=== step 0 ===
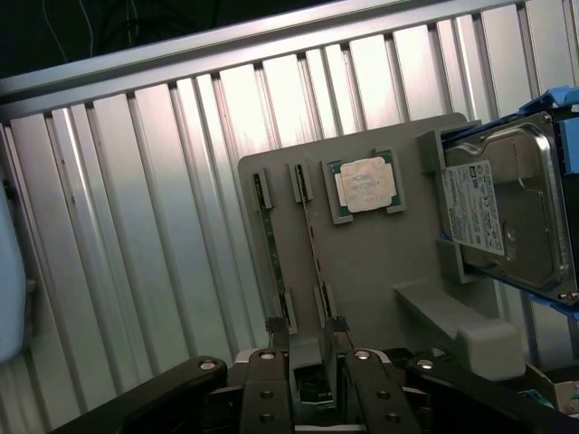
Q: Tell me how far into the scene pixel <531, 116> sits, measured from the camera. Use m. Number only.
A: 0.182
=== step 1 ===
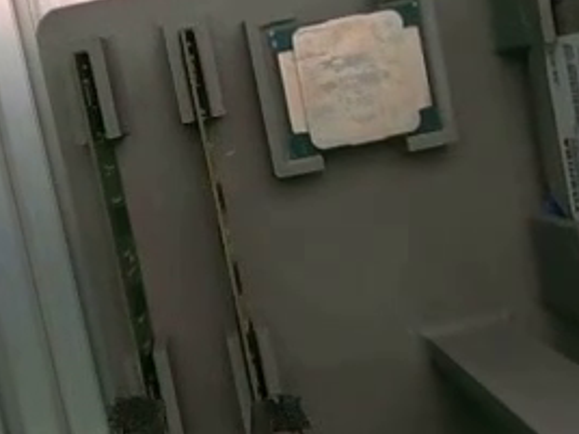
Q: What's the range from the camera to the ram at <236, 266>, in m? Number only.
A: 0.307
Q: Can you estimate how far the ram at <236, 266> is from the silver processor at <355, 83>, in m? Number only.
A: 0.077
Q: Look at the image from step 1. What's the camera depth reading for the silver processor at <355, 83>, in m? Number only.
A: 0.297
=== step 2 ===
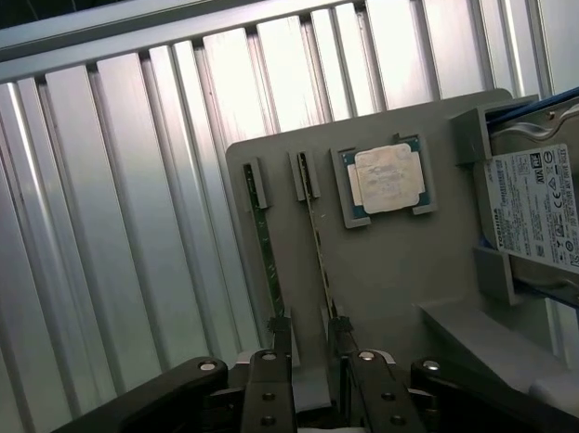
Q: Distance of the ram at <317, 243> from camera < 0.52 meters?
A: yes
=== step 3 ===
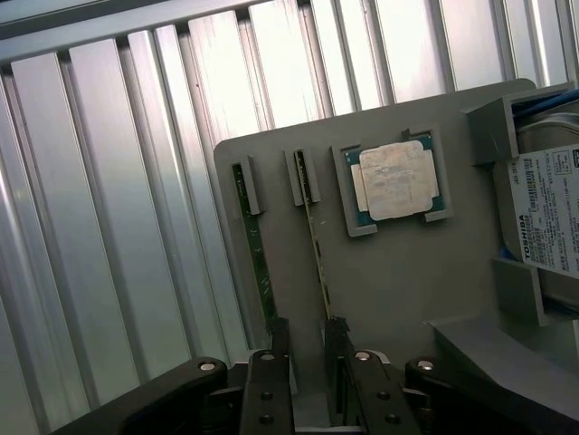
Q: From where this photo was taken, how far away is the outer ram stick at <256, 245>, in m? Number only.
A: 0.220
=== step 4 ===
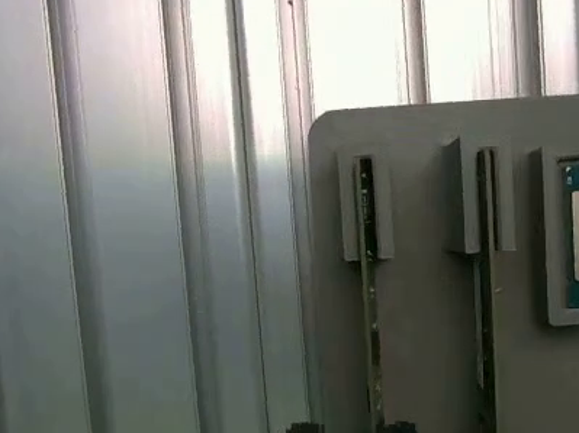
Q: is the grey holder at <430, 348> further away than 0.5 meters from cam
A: no
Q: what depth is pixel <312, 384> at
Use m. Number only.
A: 0.199
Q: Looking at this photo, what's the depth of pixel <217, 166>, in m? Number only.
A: 0.204
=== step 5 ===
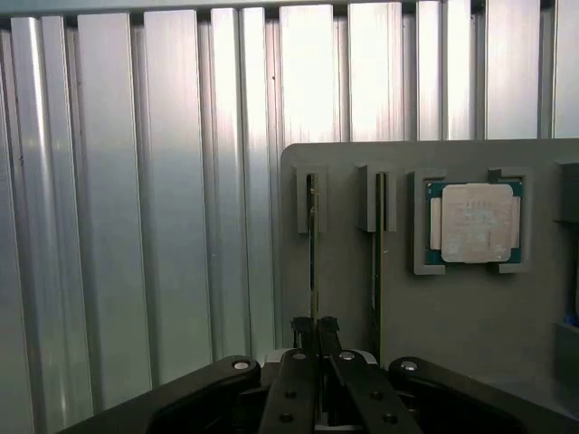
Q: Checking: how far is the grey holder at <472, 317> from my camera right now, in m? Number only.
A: 0.209
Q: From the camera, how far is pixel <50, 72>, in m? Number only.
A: 0.212
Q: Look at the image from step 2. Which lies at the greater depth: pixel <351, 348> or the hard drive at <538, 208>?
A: hard drive at <538, 208>
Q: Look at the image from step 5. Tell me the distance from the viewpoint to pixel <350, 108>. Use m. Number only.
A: 0.210
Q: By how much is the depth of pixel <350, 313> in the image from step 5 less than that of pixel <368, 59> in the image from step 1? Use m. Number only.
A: 0.086
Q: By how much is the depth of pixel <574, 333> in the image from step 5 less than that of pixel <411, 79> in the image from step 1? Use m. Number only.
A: 0.104
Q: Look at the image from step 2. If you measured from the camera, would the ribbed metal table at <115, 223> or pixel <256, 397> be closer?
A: pixel <256, 397>
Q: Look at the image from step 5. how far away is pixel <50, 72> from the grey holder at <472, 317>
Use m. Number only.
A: 0.292
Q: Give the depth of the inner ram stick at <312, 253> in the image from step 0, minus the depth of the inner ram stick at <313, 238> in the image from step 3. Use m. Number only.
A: 0.109
